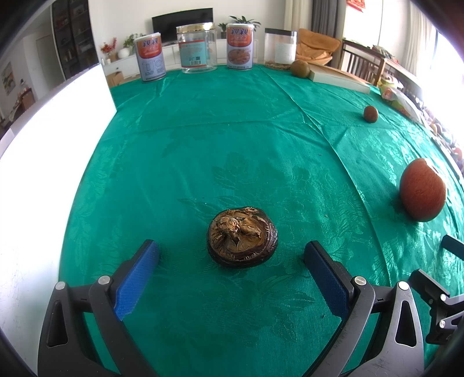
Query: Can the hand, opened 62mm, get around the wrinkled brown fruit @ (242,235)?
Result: yes
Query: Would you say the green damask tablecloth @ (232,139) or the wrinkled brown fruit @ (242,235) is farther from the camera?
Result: Of the green damask tablecloth @ (232,139) and the wrinkled brown fruit @ (242,235), the more remote from the camera is the green damask tablecloth.
